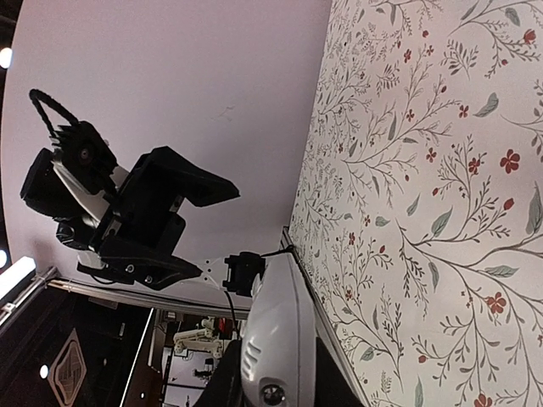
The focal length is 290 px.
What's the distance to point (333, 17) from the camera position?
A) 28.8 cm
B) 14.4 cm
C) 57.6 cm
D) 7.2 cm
C
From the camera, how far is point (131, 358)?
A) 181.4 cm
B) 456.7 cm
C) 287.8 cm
B
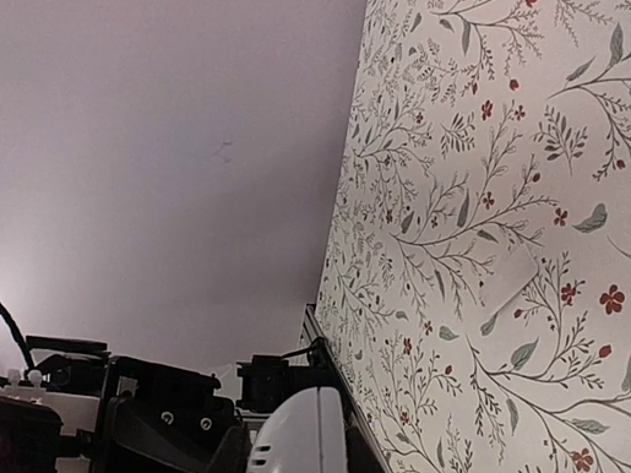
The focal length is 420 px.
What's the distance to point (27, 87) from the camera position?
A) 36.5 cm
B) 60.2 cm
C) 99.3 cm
B
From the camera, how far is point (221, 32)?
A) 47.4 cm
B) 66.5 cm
B
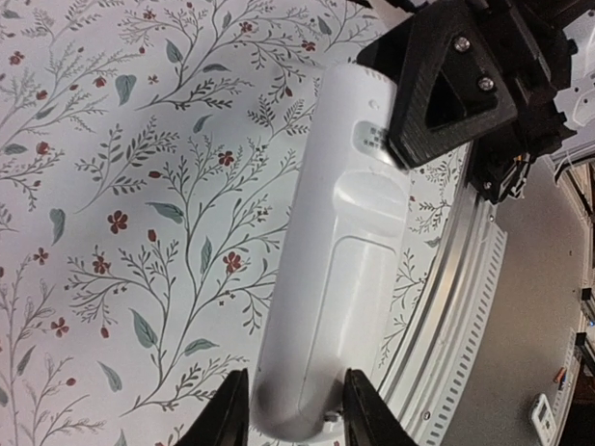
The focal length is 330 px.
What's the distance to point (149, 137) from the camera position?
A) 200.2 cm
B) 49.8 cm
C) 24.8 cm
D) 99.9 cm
C
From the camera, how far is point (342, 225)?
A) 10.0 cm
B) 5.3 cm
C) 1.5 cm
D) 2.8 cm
A
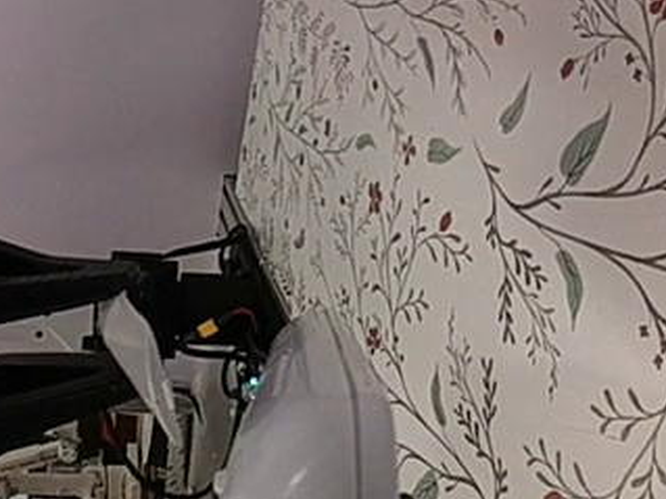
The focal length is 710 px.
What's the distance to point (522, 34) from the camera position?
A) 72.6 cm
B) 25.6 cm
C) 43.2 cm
B
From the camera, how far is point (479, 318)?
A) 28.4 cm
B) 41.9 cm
A
